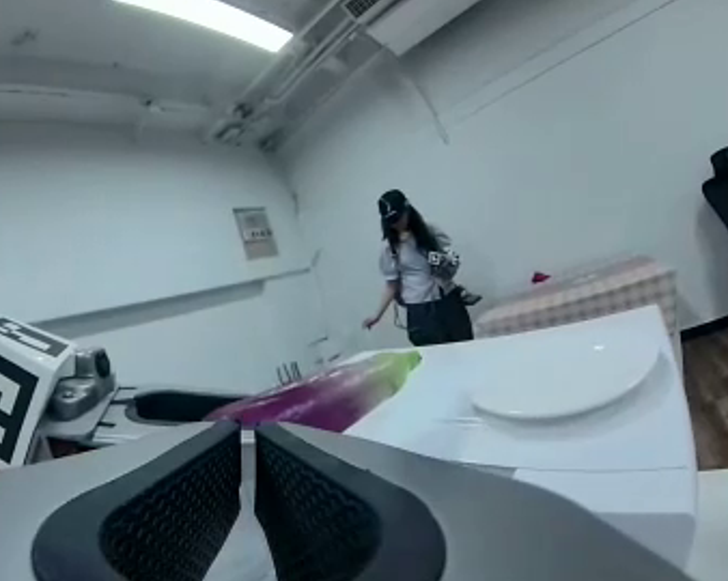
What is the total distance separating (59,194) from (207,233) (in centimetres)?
133.8

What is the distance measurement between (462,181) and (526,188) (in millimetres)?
521

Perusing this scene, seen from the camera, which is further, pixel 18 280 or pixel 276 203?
pixel 276 203

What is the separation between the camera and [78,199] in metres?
1.744

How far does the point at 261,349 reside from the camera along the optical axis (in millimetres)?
2989

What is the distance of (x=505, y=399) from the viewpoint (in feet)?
0.845

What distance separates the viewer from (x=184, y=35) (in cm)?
179.5

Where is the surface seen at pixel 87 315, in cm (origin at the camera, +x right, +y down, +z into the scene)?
(-193.0, 22.9, 176.7)

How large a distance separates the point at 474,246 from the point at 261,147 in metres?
2.524

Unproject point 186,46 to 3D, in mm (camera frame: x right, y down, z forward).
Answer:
(-1265, -1973, 1901)

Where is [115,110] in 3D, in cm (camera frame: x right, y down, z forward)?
(-197.9, -153.9, 192.9)

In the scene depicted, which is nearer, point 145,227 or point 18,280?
point 18,280

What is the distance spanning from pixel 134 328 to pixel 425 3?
3333mm

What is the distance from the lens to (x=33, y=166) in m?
1.456

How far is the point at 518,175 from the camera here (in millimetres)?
2574

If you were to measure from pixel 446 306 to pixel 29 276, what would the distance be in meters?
2.834

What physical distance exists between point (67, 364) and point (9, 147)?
2.828 metres

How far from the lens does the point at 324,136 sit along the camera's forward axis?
3264 millimetres

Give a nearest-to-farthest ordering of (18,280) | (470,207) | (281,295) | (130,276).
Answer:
(18,280) < (130,276) < (470,207) < (281,295)

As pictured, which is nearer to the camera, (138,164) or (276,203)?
(138,164)

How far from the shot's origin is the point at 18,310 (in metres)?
1.320

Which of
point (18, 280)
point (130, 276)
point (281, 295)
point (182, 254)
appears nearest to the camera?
point (18, 280)

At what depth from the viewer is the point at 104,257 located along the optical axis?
6.157 feet
